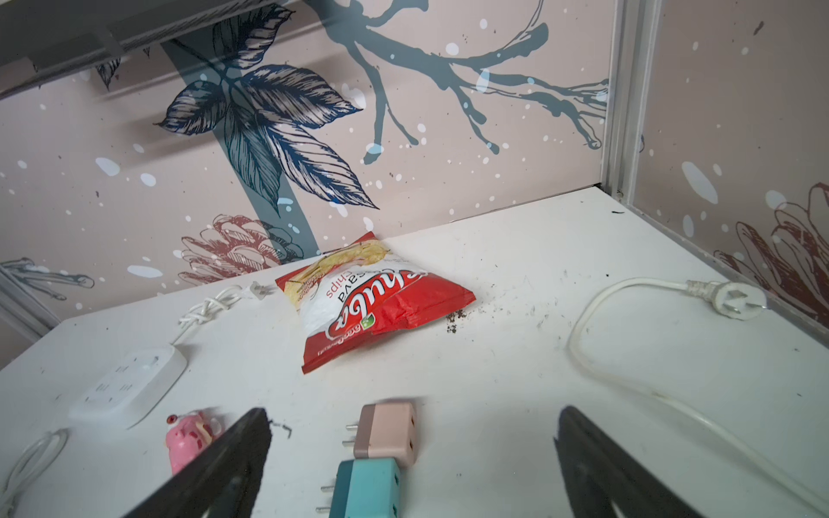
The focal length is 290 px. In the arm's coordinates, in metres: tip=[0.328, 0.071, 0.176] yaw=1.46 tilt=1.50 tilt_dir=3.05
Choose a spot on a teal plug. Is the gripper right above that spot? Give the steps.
Teal plug: pixel (368, 488)
Where the gripper would land: below the image
Gap right in the image ≈ -0.068 m
Gap up in the image ≈ 0.043 m
Image right, in the arm's axes = (cos(yaw), sin(yaw)) = (cos(1.46), sin(1.46)) = (0.111, 0.994)
Image up, in the arm's axes = (-sin(yaw), cos(yaw)) = (-0.994, 0.111)
Move = gap right × image right + gap up × image up = -0.068 × (0.111, 0.994) + 0.043 × (-0.994, 0.111) = (-0.050, -0.063) m
Target = tip + move = (0.328, 0.071) + (-0.050, -0.063) = (0.278, 0.008) m
Distance to move = √((-0.050)² + (-0.063)²) = 0.080 m
Lined up (within 0.02 m)? 0.080 ≥ 0.02, so no
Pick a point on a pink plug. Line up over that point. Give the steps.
Pink plug: pixel (389, 432)
Where the gripper would land: below the image
Gap right in the image ≈ -0.054 m
Gap up in the image ≈ 0.078 m
Image right, in the arm's axes = (cos(yaw), sin(yaw)) = (cos(1.46), sin(1.46)) = (0.111, 0.994)
Image up, in the arm's axes = (-sin(yaw), cos(yaw)) = (-0.994, 0.111)
Move = gap right × image right + gap up × image up = -0.054 × (0.111, 0.994) + 0.078 × (-0.994, 0.111) = (-0.084, -0.045) m
Target = tip + move = (0.328, 0.071) + (-0.084, -0.045) = (0.244, 0.026) m
Distance to move = √((-0.084)² + (-0.045)²) = 0.095 m
Lined up before moving (within 0.02 m)? 0.095 ≥ 0.02, so no
